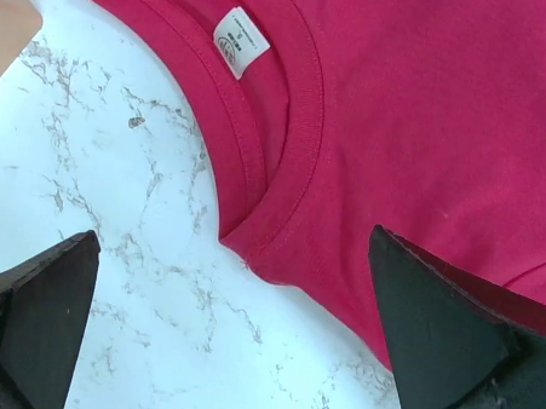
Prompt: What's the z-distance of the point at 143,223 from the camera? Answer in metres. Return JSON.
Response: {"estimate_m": 0.274}

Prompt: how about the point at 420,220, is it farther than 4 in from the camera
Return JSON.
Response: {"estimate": true}

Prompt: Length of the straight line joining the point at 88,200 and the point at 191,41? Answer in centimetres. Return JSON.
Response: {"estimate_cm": 11.3}

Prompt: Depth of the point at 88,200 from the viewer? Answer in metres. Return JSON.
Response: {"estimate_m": 0.280}

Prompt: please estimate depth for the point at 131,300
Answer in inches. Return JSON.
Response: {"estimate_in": 11.1}

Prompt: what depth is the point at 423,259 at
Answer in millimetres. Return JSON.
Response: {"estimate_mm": 117}

